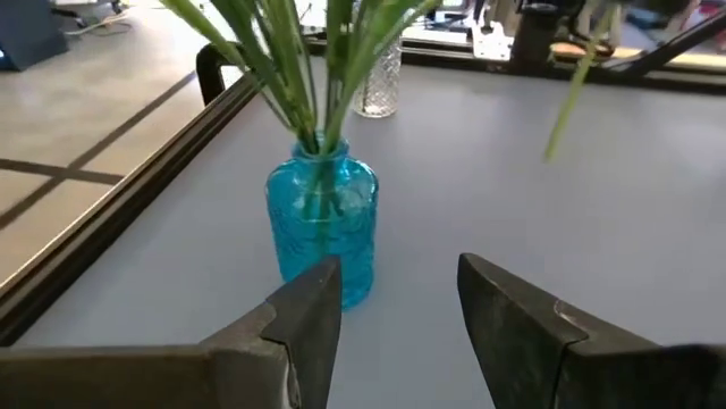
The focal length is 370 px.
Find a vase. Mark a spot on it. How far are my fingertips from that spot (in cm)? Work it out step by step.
Where the fingertips would meet: at (400, 272), depth ≈ 11.0 cm
Vase: at (320, 227), depth ≈ 18.6 cm
Ahead = object depth - fingertip depth = 18.6 - 11.0 = 7.6 cm
Right of the fingertips ≈ -3.4 cm
Down from the fingertips ≈ -0.9 cm
Total distance = √(ahead² + right² + down²) = √(7.6² + (-3.4)² + (-0.9)²) = 8.4 cm
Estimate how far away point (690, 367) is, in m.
0.038
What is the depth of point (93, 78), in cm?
242.8
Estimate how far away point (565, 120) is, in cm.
42.8
